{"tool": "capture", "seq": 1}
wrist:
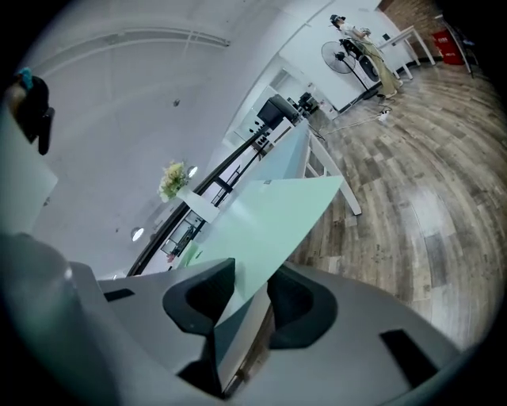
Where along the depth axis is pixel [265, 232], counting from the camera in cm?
Approx. 12.0 cm.
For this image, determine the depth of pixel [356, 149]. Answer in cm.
Approx. 111.4 cm.
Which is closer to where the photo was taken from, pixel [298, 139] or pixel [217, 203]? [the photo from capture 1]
Pixel [298, 139].
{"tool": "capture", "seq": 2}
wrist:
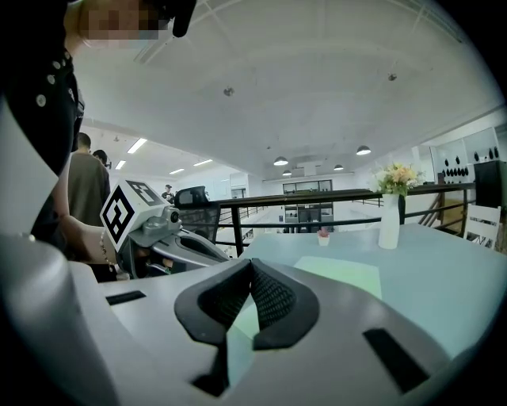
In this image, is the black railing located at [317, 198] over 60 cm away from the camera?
Yes.
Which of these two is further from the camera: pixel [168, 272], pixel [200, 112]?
Pixel [200, 112].
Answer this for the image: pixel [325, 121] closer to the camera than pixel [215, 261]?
No.
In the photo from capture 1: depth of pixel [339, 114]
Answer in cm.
Approx. 218.3 cm.
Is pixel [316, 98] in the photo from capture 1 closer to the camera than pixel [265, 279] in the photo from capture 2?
No.
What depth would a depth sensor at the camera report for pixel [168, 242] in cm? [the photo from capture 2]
Approx. 12.9 cm.
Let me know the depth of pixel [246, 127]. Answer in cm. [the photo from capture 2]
Approx. 336.3 cm.
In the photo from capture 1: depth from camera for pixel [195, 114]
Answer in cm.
Approx. 349.9 cm.
